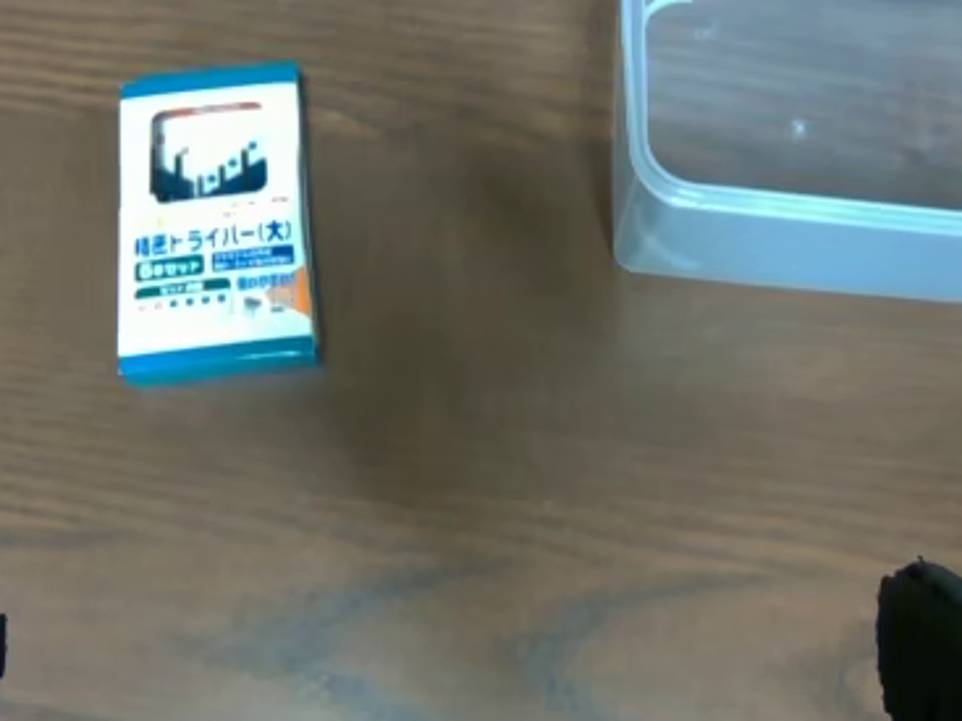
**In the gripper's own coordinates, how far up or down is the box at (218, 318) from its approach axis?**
Shift 8.1 centimeters down.

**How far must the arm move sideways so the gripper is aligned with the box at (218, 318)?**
Maybe 9.7 centimeters to the left.

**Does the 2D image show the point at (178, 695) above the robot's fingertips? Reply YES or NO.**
NO.

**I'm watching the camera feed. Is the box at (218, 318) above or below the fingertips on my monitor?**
The box at (218, 318) appears above the fingertips in the image.

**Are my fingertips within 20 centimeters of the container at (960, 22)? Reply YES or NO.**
NO

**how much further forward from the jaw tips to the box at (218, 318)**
That'd be 22.6 centimeters.

